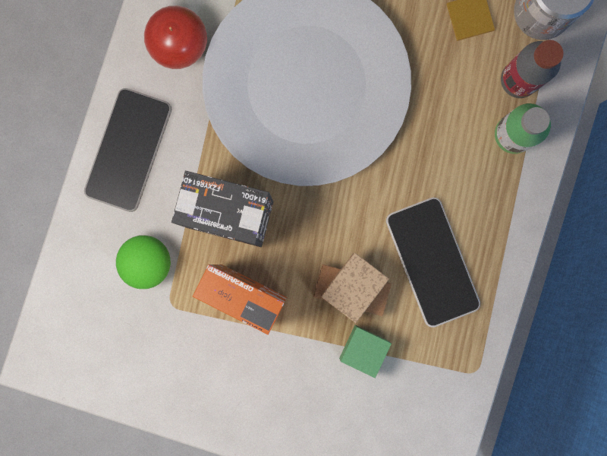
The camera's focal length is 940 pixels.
**Question:** What depth would a depth sensor at the camera report for the bottle located at <523, 128>?
A) 552 millimeters
B) 278 millimeters
C) 1096 millimeters
D) 2175 millimeters
**Answer:** C)

**Question:** Estimate the camera's range to the phone located at <432, 262>.
A) 1180 millimeters
B) 4365 millimeters
C) 2822 millimeters
D) 1825 millimeters
**Answer:** A)

**Question:** What is the depth value of the surface at <504, 74>?
A) 720 millimeters
B) 441 millimeters
C) 1177 millimeters
**Answer:** C)

**Question:** Can you tell how far the box located at <223, 208> is from the camera?
A) 1034 millimeters
B) 1474 millimeters
**Answer:** A)

**Question:** From where the camera is, is the surface at <511, 196> the more distant one compared to the surface at <517, 338>?
A) Yes
B) No
**Answer:** B)

**Question:** What distance is the surface at <310, 362> from the camera at?
A) 1183 millimeters
B) 651 millimeters
C) 2150 millimeters
**Answer:** A)

**Question:** Quick one: depth of the surface at <306, 381>?
A) 1182 millimeters
B) 3455 millimeters
C) 2021 millimeters
**Answer:** A)

